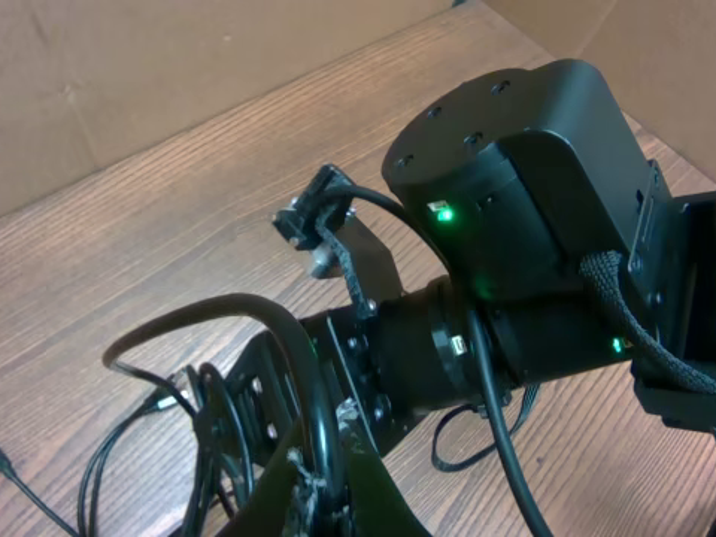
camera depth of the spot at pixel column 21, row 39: 41.3 cm
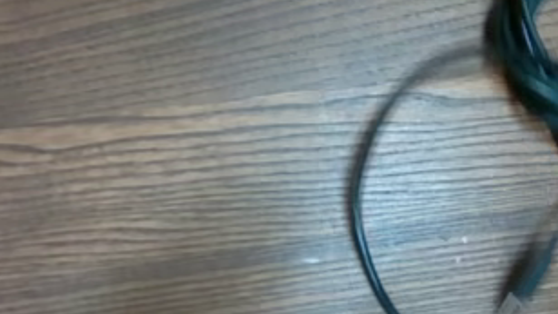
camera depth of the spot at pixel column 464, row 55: 30.4 cm
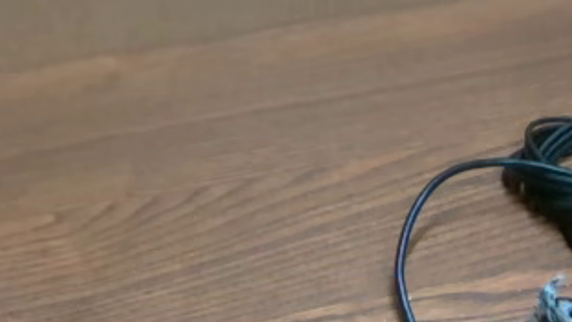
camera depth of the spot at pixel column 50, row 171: 43.8 cm
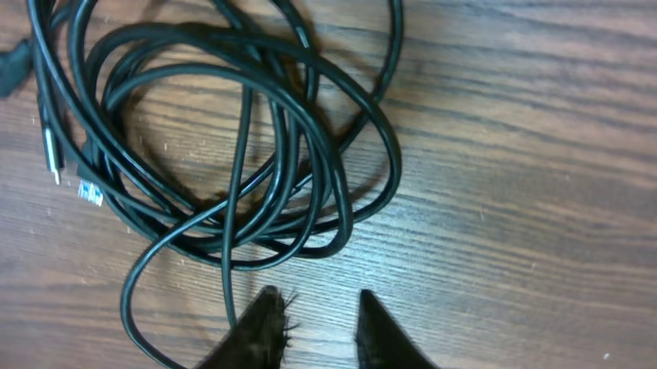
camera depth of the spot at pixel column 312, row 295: 17.8 cm
